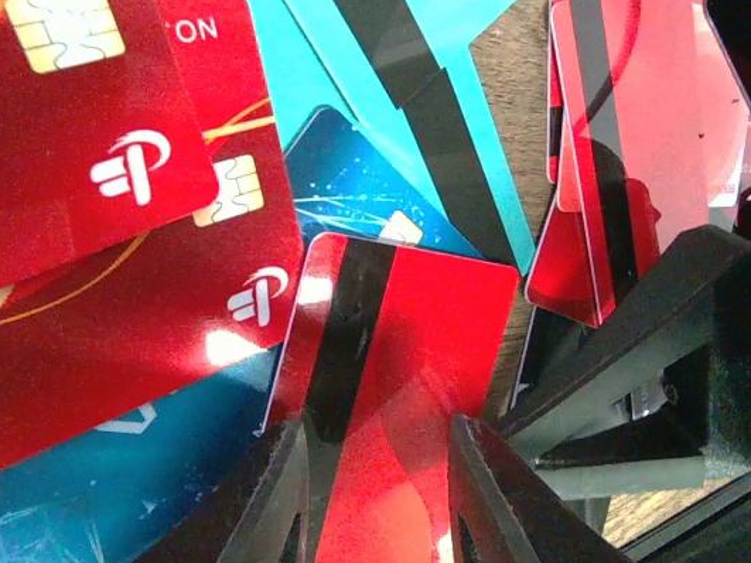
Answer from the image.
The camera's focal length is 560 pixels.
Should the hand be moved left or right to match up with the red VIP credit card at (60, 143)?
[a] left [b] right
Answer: a
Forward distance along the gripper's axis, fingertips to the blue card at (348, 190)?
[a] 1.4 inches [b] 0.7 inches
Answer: b
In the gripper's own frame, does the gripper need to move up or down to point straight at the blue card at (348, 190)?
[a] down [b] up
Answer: b
